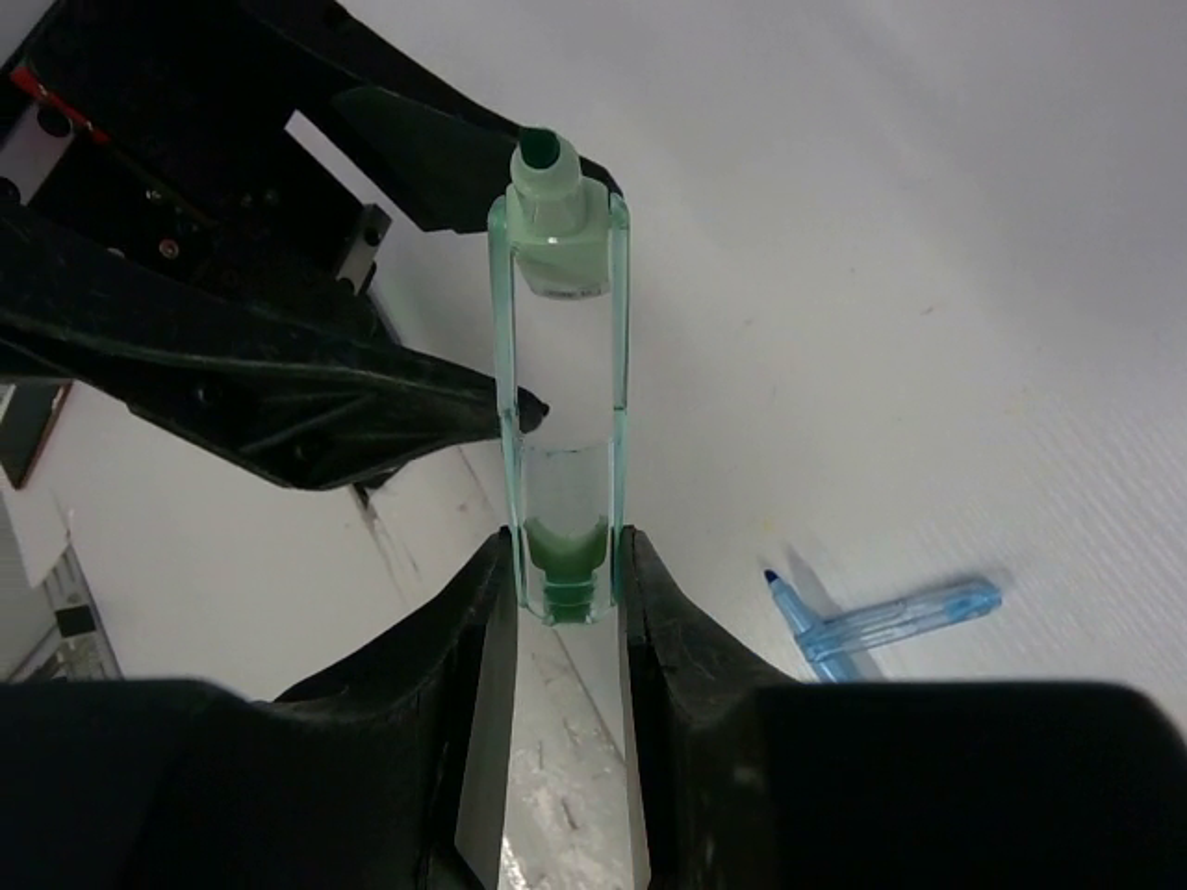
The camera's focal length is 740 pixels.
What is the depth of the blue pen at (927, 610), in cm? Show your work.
Actual span ~ 8.6 cm
Opposite edges: (802, 647), (998, 590)
Span in pixels = sqrt((998 - 802)**2 + (647 - 590)**2) = 204 px
Depth = focal length * actual span / span in pixels = 740 * 8.6 / 204 = 31.2 cm
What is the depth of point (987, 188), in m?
0.296
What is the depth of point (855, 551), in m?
0.330
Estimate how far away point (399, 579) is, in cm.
48.7
